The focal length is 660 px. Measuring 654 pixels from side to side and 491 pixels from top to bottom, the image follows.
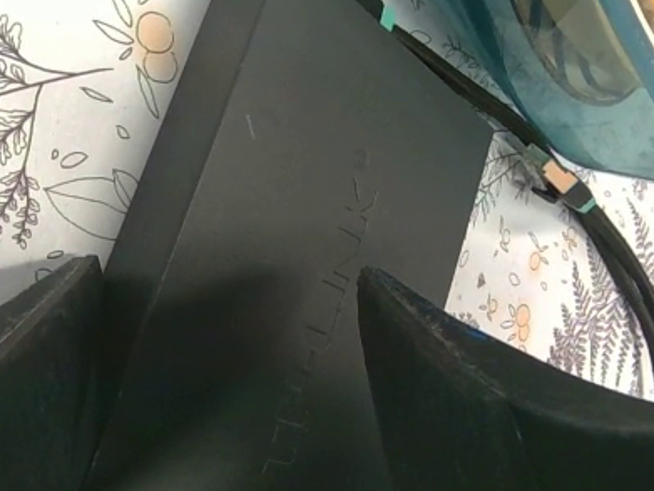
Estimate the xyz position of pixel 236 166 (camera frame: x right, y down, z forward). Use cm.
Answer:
(-2.0, -1.8, 14.4)

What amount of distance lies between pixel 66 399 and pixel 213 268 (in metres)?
0.04

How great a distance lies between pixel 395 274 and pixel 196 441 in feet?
0.24

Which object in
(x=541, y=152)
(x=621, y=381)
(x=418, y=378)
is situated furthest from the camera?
(x=621, y=381)

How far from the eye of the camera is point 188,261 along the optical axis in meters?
0.14

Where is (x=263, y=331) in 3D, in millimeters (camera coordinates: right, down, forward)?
(-15, 20, 154)

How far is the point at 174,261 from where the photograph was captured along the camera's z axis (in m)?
0.14

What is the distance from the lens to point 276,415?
0.523ft

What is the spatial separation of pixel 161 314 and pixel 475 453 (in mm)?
73

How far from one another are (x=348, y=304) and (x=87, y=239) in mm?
68

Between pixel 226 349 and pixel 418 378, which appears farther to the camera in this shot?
pixel 226 349

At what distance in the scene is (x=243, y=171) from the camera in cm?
14.6

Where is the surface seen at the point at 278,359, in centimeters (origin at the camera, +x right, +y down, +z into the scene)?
(-1.2, 2.7, 15.8)

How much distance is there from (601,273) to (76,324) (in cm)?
28.6

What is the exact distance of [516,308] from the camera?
287 mm

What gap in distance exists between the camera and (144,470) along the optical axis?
0.14 m

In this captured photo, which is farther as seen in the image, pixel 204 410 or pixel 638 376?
pixel 638 376

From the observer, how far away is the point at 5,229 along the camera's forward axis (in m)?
0.13

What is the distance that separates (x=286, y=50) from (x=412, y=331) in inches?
2.97

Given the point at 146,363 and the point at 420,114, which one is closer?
the point at 146,363

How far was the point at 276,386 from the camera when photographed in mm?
159

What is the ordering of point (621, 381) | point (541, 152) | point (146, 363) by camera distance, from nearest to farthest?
point (146, 363)
point (541, 152)
point (621, 381)

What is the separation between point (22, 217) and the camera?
5.29 inches
